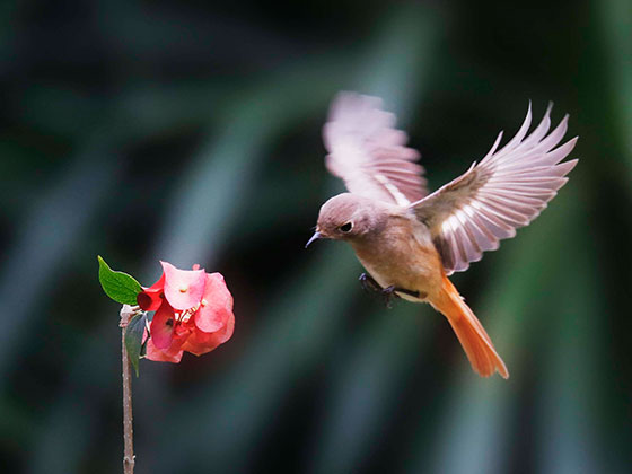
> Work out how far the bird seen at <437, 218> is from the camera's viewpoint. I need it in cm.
Approximately 83.5 centimetres
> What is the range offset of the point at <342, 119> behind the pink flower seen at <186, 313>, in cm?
Approximately 33.0 centimetres
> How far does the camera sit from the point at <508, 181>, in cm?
Approximately 82.4 centimetres
